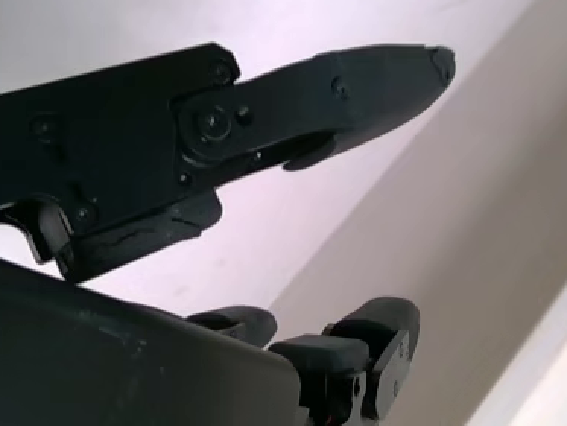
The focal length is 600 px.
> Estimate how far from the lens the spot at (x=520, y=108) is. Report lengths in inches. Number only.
32.2
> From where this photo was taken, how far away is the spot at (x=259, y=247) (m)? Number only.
0.599
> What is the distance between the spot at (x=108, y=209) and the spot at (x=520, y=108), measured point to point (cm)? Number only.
82.5
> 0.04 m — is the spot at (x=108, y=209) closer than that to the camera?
nope
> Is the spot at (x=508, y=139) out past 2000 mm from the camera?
nope
